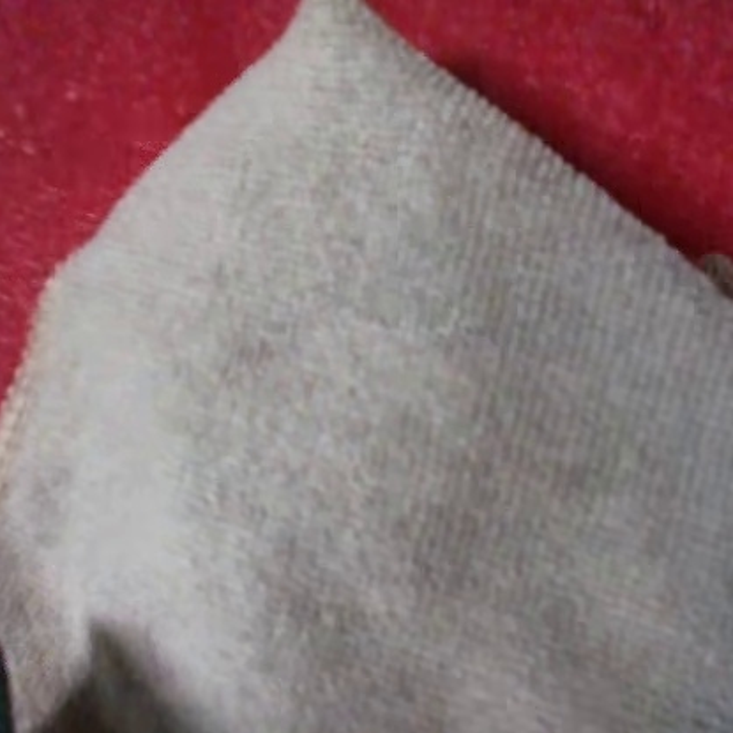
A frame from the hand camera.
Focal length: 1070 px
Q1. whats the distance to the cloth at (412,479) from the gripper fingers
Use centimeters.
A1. 2.4 cm

